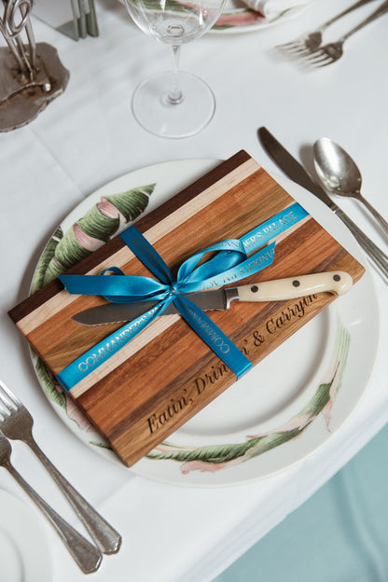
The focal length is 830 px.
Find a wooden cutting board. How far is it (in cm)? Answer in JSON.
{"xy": [169, 341], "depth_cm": 61.5}
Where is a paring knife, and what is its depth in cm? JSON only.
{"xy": [226, 296], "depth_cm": 62.5}
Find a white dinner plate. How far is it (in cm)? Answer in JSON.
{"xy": [270, 386], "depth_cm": 63.0}
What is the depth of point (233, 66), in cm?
81.3
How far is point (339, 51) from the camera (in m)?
0.820
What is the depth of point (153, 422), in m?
0.586
